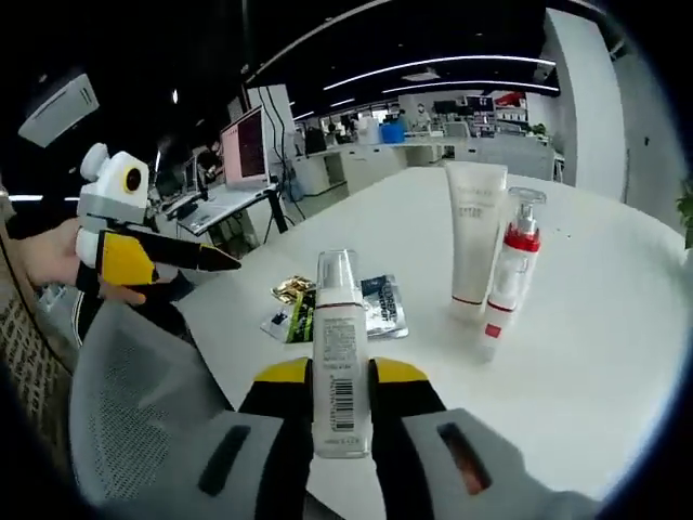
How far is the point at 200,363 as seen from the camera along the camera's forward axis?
0.273 meters

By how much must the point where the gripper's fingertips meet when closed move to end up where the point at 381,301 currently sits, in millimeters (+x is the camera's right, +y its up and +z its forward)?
(41, -5, 186)

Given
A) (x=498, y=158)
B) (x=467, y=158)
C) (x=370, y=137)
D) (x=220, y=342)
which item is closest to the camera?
(x=220, y=342)

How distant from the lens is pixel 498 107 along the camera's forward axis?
3297mm

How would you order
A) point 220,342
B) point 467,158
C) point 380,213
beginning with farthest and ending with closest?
point 467,158
point 380,213
point 220,342

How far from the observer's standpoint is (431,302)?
0.964 ft

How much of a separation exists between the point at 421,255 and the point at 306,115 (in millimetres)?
5701

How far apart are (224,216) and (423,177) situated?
0.777 metres

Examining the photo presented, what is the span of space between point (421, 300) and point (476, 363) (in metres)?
0.124

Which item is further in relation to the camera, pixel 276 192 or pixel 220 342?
pixel 276 192

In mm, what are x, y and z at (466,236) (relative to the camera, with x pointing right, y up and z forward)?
(120, 22, 203)

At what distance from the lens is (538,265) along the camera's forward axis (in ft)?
0.938

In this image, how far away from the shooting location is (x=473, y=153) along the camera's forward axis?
1.784 meters

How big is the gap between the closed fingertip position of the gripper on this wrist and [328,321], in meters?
0.033

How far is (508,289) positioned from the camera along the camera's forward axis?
0.495 feet

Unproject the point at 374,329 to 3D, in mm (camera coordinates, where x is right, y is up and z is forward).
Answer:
(37, -90, 276)

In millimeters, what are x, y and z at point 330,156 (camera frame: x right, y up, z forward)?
(-235, 1719, 3562)

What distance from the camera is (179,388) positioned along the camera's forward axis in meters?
0.200

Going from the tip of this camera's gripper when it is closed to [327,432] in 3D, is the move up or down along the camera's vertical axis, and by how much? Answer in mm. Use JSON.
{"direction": "down", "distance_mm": 25}

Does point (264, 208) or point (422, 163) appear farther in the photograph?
point (422, 163)

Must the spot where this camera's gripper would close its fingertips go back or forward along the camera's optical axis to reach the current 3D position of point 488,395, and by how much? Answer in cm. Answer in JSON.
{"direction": "forward", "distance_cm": 3.3}

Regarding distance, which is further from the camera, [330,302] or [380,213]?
[380,213]

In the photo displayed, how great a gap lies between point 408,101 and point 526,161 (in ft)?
15.555

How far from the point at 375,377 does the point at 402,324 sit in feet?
0.631

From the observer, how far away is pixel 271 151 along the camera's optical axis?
3.785m

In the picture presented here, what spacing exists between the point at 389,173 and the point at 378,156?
0.837 feet

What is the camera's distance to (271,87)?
3518mm
